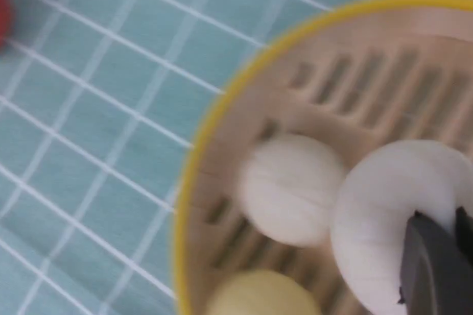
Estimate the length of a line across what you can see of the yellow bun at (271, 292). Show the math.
Actual span ~ 4.2 cm
Edges: (215, 292), (308, 292)
Span in the image = 308 - 215 = 93 px
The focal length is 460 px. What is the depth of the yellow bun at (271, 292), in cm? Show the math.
Distance from the camera = focal length * actual span / span in the image = 460 * 4.2 / 93 = 20.8 cm
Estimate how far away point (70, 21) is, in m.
0.371
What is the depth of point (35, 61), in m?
0.372
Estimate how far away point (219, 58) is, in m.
0.322
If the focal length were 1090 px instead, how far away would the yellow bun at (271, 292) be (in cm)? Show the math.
Distance from the camera = focal length * actual span / span in the image = 1090 * 4.2 / 93 = 49.2 cm
